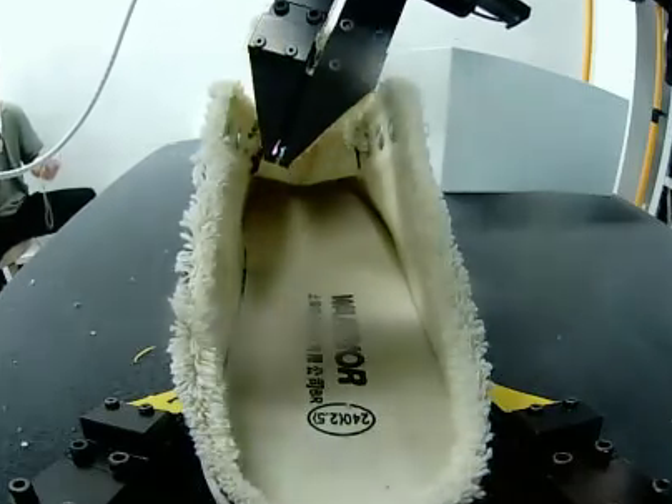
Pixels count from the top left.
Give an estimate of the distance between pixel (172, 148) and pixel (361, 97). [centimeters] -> 54.7 cm
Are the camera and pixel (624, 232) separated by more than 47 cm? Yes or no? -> No
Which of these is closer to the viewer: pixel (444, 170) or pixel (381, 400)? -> Pixel (381, 400)
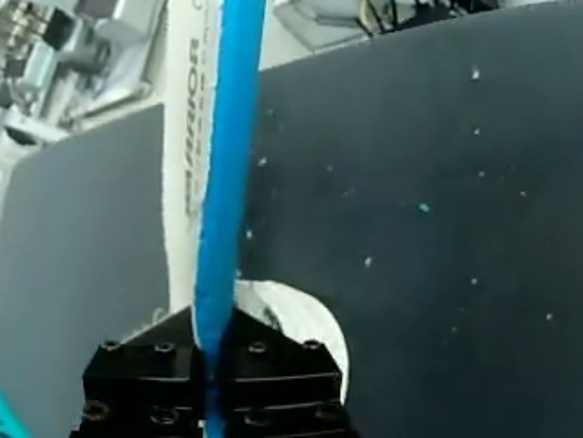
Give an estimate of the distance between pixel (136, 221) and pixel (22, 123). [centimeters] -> 112.0 cm
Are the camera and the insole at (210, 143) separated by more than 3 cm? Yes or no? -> Yes
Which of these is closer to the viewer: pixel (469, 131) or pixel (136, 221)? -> Pixel (469, 131)
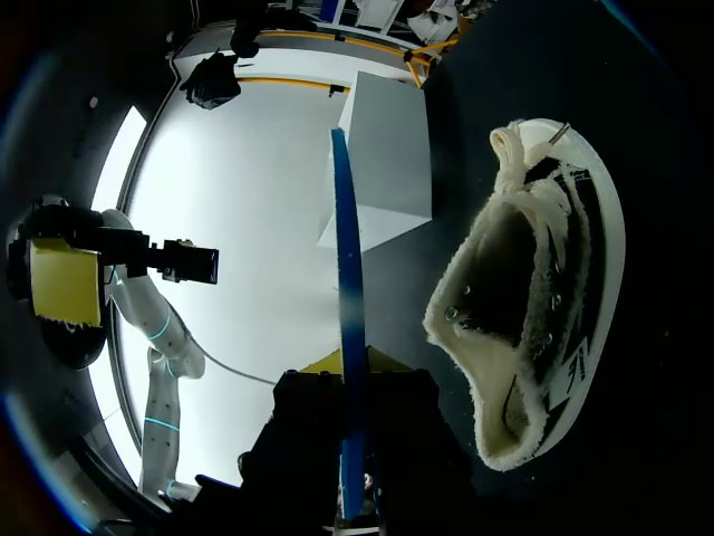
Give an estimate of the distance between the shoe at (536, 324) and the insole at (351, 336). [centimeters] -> 7.4 cm
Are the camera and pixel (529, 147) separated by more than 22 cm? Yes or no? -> No
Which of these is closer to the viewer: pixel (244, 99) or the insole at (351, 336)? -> The insole at (351, 336)
